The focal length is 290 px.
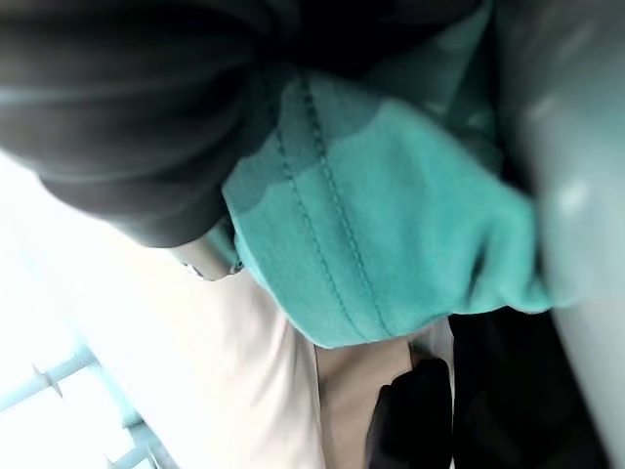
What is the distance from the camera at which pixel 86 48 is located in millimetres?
39

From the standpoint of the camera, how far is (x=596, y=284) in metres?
0.07

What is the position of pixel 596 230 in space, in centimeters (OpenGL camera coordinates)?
(6.7, 0.4, -6.7)

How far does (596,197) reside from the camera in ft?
0.21

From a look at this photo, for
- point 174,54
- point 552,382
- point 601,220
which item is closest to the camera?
point 174,54

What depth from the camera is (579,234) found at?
7.1 cm

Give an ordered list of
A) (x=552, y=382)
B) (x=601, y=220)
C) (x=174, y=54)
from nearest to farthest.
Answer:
(x=174, y=54)
(x=601, y=220)
(x=552, y=382)

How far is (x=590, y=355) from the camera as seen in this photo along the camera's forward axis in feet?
0.27

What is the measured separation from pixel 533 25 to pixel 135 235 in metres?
0.10

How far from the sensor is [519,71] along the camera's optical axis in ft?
0.23

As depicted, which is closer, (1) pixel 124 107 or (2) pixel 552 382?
(1) pixel 124 107

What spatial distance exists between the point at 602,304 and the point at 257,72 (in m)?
0.10

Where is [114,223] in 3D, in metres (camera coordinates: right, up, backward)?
(-0.048, 0.006, -0.075)

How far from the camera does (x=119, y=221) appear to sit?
0.07m

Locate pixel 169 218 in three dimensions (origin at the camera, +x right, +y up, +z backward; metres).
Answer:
(-0.034, 0.007, -0.075)

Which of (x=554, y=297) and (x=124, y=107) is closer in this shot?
(x=124, y=107)

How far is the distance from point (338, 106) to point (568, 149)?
5.3 cm

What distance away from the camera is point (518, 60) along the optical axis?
6.7cm

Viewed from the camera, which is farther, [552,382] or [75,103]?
[552,382]

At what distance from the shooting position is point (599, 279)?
7.1 centimetres

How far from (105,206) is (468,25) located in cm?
9.2

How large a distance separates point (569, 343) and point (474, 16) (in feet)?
0.32
